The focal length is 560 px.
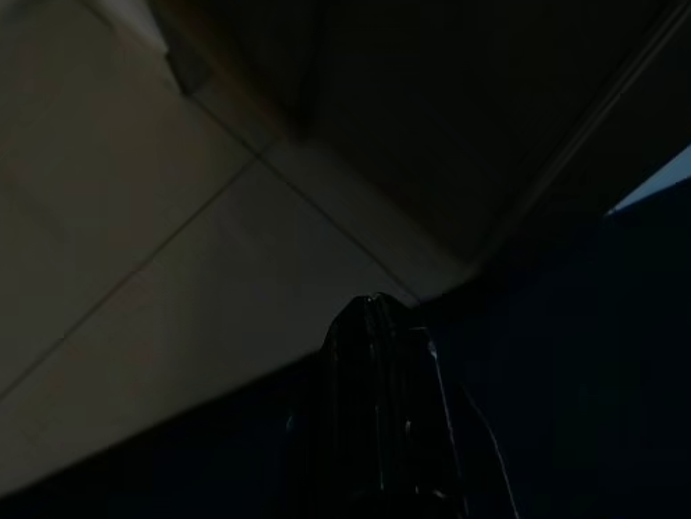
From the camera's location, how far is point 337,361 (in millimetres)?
84

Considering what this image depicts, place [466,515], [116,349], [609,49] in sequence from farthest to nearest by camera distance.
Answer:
1. [116,349]
2. [609,49]
3. [466,515]

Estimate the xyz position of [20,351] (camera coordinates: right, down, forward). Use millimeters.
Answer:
(-462, 130, 773)

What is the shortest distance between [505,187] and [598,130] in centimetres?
14.6

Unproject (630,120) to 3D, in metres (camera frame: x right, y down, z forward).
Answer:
(0.182, -0.089, 0.356)

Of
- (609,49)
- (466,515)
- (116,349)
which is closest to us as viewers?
(466,515)

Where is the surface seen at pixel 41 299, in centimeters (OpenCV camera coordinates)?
(-44.1, 5.8, 78.8)

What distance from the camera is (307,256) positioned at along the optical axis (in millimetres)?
799

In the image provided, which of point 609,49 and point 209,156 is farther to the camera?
point 209,156

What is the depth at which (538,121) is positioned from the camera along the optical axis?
0.419m

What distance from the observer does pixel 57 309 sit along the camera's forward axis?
2.571 ft

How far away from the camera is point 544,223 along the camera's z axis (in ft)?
1.727

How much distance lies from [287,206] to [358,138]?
0.511 feet

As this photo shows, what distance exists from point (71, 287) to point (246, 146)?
0.328 m

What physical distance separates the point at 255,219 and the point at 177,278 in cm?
14.1

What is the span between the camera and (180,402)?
0.749 meters

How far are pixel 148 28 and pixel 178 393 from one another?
0.486 meters

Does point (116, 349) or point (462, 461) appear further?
point (116, 349)

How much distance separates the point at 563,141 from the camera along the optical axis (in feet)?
1.361

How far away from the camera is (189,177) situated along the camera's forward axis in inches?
32.50

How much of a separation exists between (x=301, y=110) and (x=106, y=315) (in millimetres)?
401

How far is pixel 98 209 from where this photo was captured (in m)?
0.814

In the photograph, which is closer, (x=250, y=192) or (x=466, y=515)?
(x=466, y=515)
